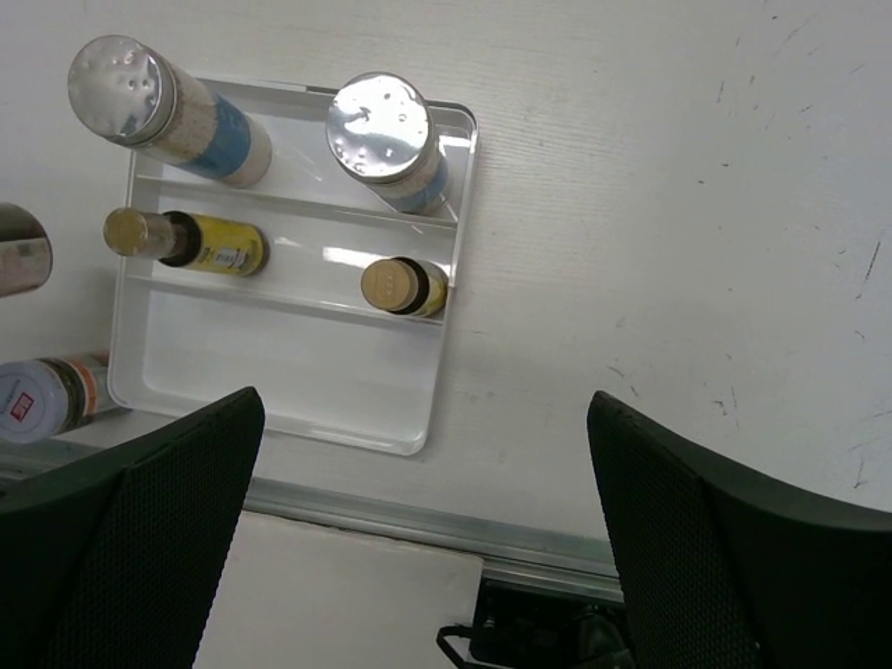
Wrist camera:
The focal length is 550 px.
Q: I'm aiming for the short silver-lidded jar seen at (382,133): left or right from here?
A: Left
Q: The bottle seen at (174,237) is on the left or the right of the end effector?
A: Left
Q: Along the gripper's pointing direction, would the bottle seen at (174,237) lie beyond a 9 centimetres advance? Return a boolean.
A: True
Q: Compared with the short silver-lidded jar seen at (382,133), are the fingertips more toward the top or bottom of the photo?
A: Bottom
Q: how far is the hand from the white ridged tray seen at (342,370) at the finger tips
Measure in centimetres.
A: 32.0 centimetres
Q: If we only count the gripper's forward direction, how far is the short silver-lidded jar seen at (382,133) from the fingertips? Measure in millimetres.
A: 191 millimetres
